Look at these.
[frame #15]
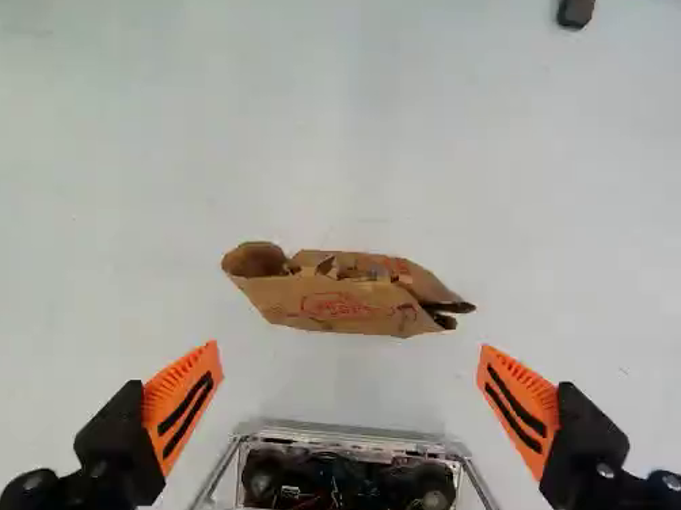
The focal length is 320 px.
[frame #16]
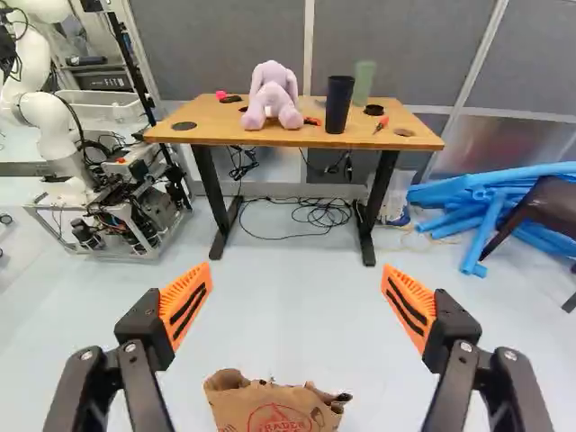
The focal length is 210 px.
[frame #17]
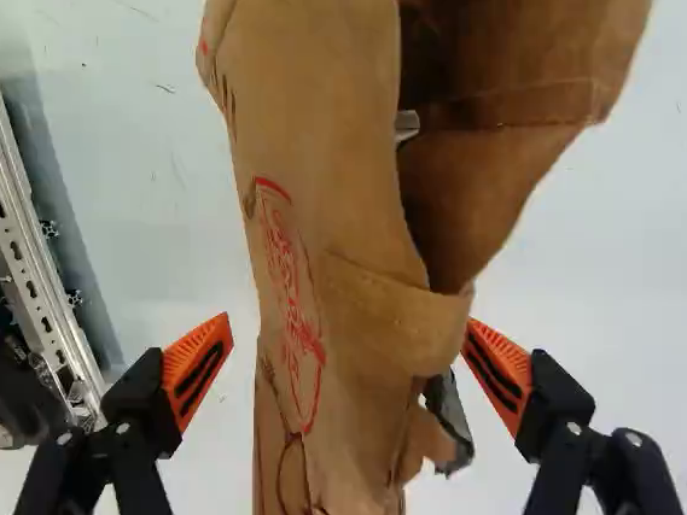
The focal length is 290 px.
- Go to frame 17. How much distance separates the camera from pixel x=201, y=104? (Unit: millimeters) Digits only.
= 327
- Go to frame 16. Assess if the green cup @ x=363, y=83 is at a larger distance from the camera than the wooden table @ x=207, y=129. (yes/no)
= Yes.
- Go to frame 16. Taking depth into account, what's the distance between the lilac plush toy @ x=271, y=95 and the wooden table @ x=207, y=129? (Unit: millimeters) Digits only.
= 245
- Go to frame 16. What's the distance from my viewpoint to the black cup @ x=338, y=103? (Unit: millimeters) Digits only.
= 724
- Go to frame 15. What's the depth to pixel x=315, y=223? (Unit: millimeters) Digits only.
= 790
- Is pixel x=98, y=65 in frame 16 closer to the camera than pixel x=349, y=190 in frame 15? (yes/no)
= No.
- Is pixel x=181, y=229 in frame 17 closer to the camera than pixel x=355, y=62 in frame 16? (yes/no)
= Yes.
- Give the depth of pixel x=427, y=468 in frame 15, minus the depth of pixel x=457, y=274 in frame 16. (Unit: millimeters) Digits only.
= -456
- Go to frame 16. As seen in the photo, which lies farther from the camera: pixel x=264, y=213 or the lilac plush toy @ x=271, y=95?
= pixel x=264, y=213
